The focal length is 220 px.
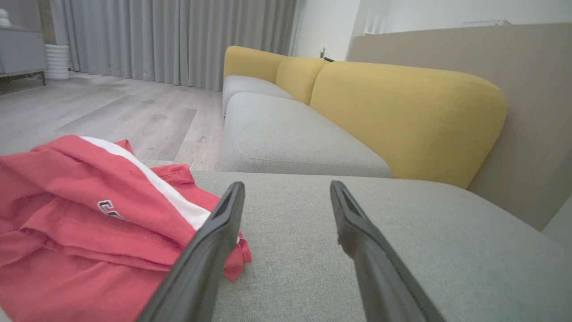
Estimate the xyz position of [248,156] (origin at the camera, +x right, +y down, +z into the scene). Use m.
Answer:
(-0.107, -0.043, 0.626)

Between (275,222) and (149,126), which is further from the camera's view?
(149,126)

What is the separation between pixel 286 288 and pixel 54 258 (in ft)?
0.63

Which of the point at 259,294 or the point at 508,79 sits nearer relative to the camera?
the point at 259,294

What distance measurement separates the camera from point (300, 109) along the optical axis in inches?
50.52

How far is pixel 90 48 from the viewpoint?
2.73 meters

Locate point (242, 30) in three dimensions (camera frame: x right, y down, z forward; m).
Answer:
(-0.623, -2.043, 3.106)

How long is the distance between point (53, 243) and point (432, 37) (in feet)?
4.88

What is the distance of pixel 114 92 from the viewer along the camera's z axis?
220.6cm

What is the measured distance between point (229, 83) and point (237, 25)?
64.94 inches

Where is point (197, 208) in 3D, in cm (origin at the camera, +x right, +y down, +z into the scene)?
(-8.2, 3.5, 20.3)

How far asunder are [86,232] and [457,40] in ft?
4.50

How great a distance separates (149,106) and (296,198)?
7.049ft

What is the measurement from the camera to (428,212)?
0.42 meters

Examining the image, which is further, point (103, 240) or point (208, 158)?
point (208, 158)

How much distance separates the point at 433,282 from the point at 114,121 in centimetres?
196.4

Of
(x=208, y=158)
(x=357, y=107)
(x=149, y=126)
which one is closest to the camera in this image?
(x=357, y=107)

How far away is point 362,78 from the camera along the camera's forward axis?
1100 mm

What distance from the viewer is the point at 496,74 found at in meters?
0.79

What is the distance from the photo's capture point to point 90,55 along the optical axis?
2.76 m

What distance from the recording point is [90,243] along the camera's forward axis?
15.1 centimetres

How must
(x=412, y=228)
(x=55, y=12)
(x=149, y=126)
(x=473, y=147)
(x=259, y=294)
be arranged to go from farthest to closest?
(x=55, y=12) > (x=149, y=126) > (x=473, y=147) > (x=412, y=228) > (x=259, y=294)

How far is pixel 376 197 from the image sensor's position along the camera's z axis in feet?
1.41
